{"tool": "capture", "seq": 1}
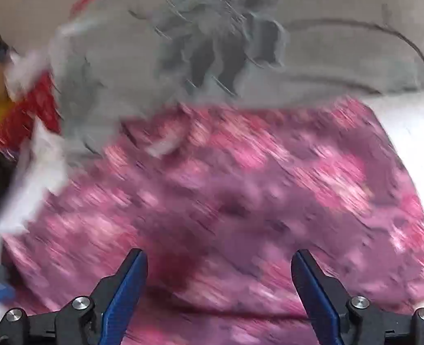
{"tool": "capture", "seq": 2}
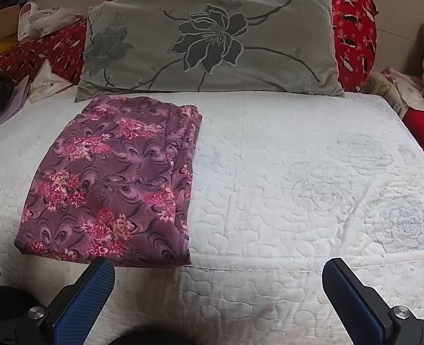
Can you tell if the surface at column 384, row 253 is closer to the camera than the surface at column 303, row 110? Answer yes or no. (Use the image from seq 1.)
yes

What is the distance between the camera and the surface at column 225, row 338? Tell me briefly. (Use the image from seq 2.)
Its depth is about 8.4 inches.

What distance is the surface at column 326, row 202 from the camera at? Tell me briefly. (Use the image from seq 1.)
Looks like 6.3 inches.

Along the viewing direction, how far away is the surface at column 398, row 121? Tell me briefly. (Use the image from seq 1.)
Close to 7.5 inches.

